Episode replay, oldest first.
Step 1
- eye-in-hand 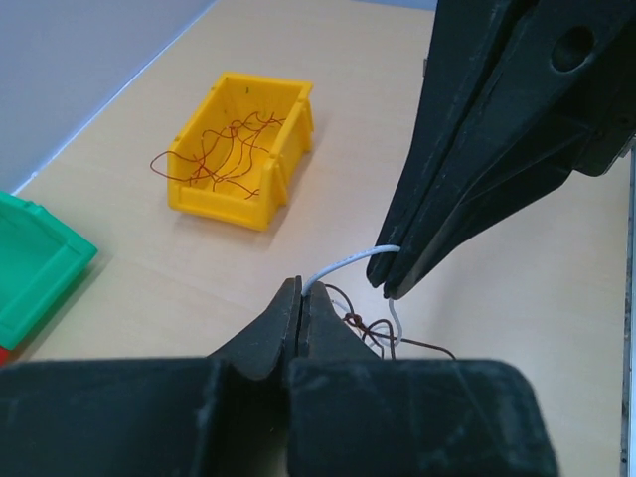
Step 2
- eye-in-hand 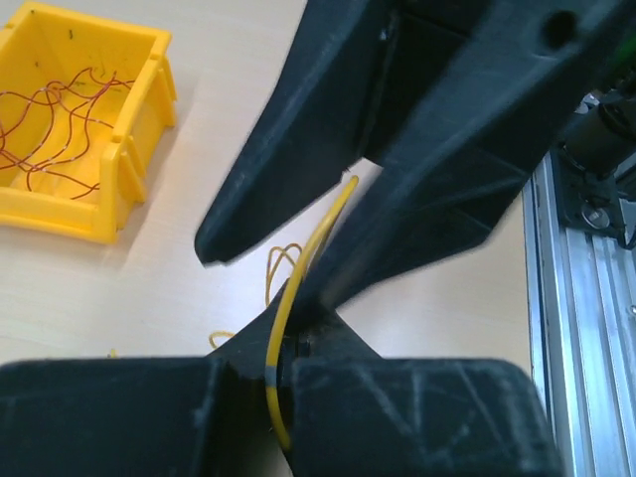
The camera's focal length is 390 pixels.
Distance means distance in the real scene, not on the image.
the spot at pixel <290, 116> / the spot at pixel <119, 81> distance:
0.344 m.
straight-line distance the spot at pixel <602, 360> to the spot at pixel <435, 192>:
0.358 m.
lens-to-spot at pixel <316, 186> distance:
0.120 m.
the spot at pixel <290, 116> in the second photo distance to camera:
0.090 m.
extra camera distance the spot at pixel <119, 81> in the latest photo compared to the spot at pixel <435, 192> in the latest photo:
0.274 m.
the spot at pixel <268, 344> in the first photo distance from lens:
0.085 m.
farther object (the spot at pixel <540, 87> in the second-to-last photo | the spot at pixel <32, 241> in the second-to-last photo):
The spot at pixel <32, 241> in the second-to-last photo.
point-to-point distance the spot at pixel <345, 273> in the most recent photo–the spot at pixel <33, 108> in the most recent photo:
0.371 m.
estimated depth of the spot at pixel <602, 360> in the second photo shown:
0.339 m.
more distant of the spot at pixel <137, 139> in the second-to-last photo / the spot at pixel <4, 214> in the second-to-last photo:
The spot at pixel <137, 139> in the second-to-last photo.
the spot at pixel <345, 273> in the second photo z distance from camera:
0.083 m.
